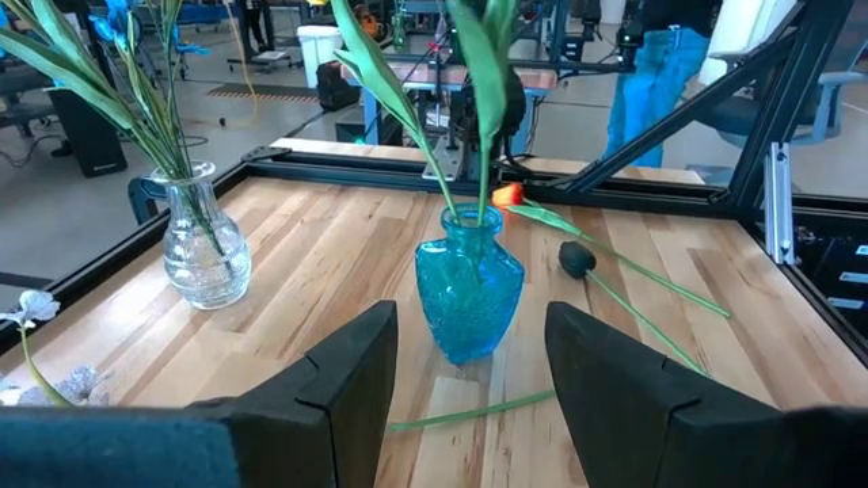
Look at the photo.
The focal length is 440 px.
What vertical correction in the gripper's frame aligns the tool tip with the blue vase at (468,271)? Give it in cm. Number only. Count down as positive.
7.3
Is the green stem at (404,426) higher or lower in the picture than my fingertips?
lower
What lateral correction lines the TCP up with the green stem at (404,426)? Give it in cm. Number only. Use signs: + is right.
-3.4
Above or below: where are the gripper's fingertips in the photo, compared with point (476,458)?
above
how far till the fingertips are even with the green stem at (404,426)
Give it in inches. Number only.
6.2
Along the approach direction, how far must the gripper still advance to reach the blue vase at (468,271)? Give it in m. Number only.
0.205
